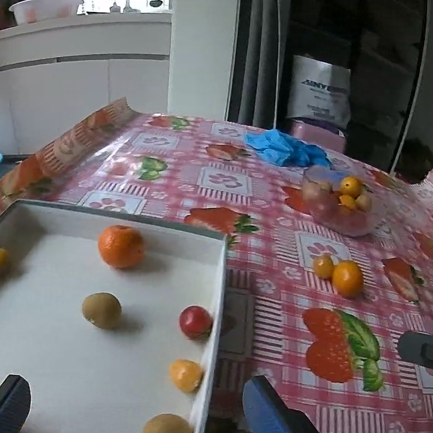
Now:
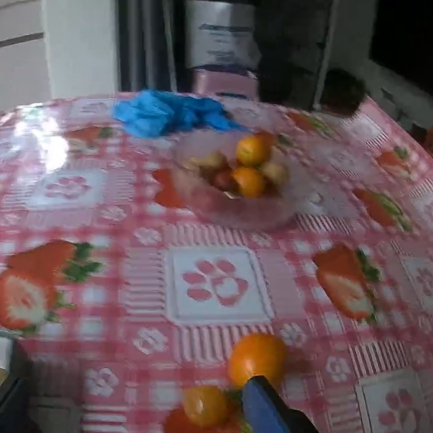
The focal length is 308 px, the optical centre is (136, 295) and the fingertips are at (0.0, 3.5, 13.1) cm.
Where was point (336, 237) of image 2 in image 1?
[397, 254]
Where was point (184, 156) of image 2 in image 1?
[311, 178]
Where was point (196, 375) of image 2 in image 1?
[319, 297]
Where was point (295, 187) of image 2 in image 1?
[373, 218]
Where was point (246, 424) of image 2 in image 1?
[347, 329]
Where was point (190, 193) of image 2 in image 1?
[314, 200]
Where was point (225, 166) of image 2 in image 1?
[332, 192]
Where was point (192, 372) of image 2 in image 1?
[317, 295]
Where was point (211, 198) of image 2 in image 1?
[325, 207]
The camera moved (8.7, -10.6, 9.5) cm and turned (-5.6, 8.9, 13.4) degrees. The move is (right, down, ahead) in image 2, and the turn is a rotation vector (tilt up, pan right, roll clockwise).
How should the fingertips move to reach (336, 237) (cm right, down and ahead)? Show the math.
In image 1: (397, 254)
Lens distortion: too large to triangulate
Depth ≈ 24.3 cm
Right of the camera ≈ 18.9 cm
Down from the camera ≈ -5.4 cm
From the fingertips = (right, down, depth) - fingertips = (18.9, -5.4, 24.3) - (0.0, 3.5, 13.1) = (18.9, -8.9, 11.2) cm
Between the fingers? no
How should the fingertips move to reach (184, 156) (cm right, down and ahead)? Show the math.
In image 1: (311, 178)
Lens distortion: too large to triangulate
Depth ≈ 24.6 cm
Right of the camera ≈ 4.2 cm
Down from the camera ≈ -12.1 cm
From the fingertips = (right, down, depth) - fingertips = (4.2, -12.1, 24.6) - (0.0, 3.5, 13.1) = (4.2, -15.6, 11.5) cm
Between the fingers? no
